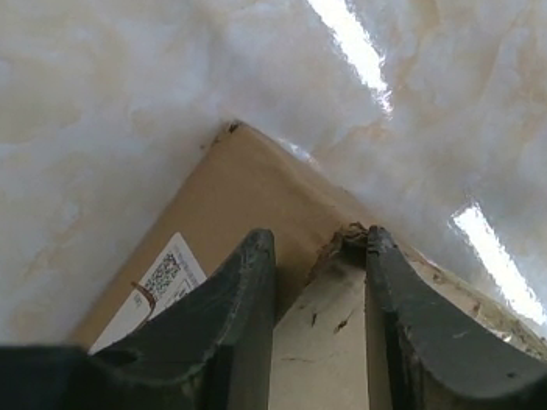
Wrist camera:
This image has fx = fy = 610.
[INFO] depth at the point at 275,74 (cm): 23.0
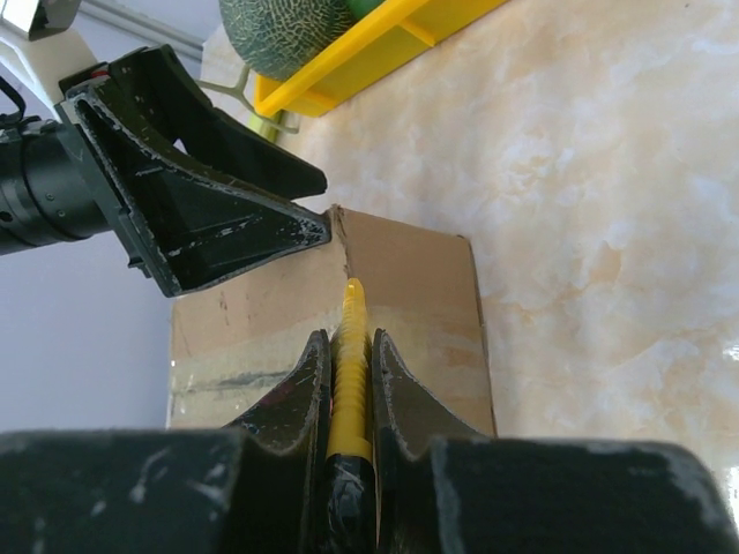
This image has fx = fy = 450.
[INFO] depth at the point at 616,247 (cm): 22.6
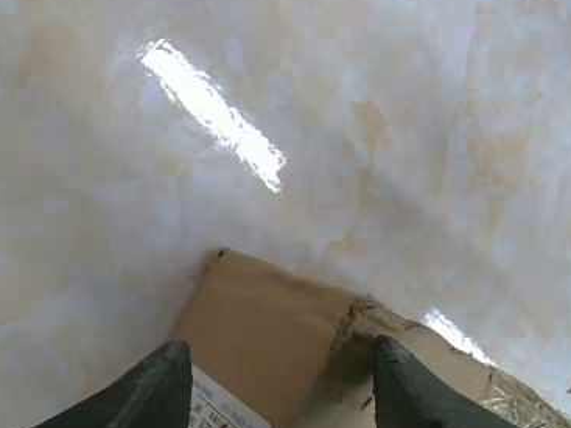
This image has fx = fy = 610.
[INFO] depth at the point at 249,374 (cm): 16.4
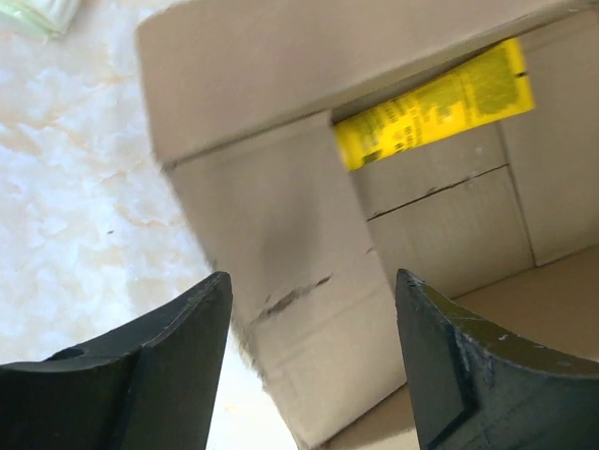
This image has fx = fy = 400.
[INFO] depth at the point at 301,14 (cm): 17.2
